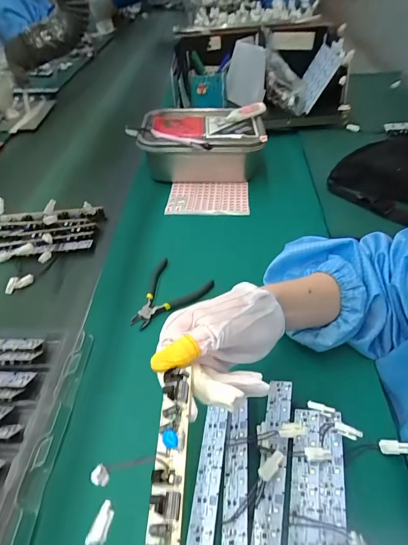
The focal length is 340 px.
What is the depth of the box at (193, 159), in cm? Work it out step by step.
Edges: (136, 140), (267, 140)
Real span ≈ 26.2 cm
Span in the image = 267 - 136 = 131 px
Depth = focal length · real span / span in the image = 340 · 26.2 / 131 = 68.0 cm
